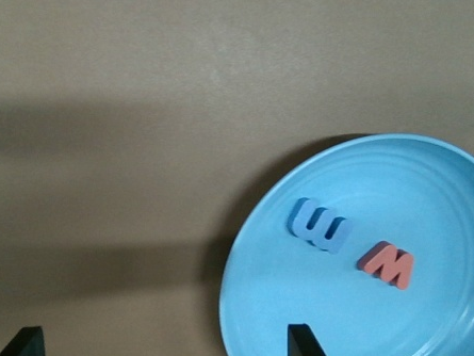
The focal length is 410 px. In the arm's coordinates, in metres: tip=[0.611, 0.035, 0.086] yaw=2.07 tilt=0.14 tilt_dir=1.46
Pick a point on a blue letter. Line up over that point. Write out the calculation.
Blue letter: at (321, 226)
Going straight down, the gripper lands at: (158, 250)
Offset right in the picture ≈ 0.099 m
Offset up in the picture ≈ 0.013 m
Picture right, in the arm's axes = (cos(yaw), sin(yaw)) = (cos(2.07), sin(2.07)) = (-0.479, 0.878)
Picture up, in the arm's axes = (-sin(yaw), cos(yaw)) = (-0.878, -0.479)
Move = offset right · picture right + offset up · picture up = 0.099 · (-0.479, 0.878) + 0.013 · (-0.878, -0.479) = (-0.059, 0.081) m
Goal = tip + move = (0.611, 0.035) + (-0.059, 0.081) = (0.552, 0.116) m
Distance to move = √((-0.059)² + 0.081²) = 0.100 m
Already lined up (within 0.02 m)? 0.100 ≥ 0.02, so no
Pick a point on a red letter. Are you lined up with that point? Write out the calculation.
Red letter: at (385, 264)
Going straight down, the gripper lands at: (158, 250)
Offset right in the picture ≈ 0.143 m
Offset up in the picture ≈ -0.014 m
Picture right, in the arm's axes = (cos(yaw), sin(yaw)) = (cos(2.07), sin(2.07)) = (-0.479, 0.878)
Picture up, in the arm's axes = (-sin(yaw), cos(yaw)) = (-0.878, -0.479)
Move = offset right · picture right + offset up · picture up = 0.143 · (-0.479, 0.878) + (-0.014) · (-0.878, -0.479) = (-0.056, 0.132) m
Goal = tip + move = (0.611, 0.035) + (-0.056, 0.132) = (0.555, 0.167) m
Distance to move = √((-0.056)² + 0.132²) = 0.143 m
Lined up (within 0.02 m)? 0.143 ≥ 0.02, so no
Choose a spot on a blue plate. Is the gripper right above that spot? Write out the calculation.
Blue plate: at (446, 349)
Going straight down, the gripper lands at: (158, 250)
Offset right in the picture ≈ 0.195 m
Offset up in the picture ≈ -0.079 m
Picture right, in the arm's axes = (cos(yaw), sin(yaw)) = (cos(2.07), sin(2.07)) = (-0.479, 0.878)
Picture up, in the arm's axes = (-sin(yaw), cos(yaw)) = (-0.878, -0.479)
Move = offset right · picture right + offset up · picture up = 0.195 · (-0.479, 0.878) + (-0.079) · (-0.878, -0.479) = (-0.024, 0.209) m
Goal = tip + move = (0.611, 0.035) + (-0.024, 0.209) = (0.587, 0.244) m
Distance to move = √((-0.024)² + 0.209²) = 0.210 m
Lined up (within 0.02 m)? 0.210 ≥ 0.02, so no
